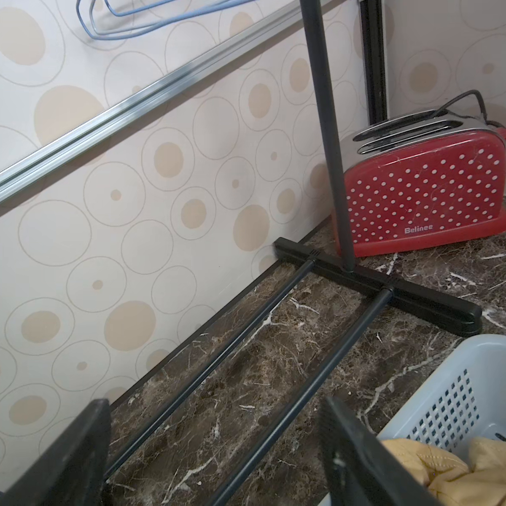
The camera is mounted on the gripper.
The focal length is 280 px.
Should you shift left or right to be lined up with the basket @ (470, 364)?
right
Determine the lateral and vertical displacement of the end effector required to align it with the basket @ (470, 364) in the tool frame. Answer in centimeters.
right 27.0, down 14.5
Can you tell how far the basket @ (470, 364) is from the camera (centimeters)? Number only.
29.9
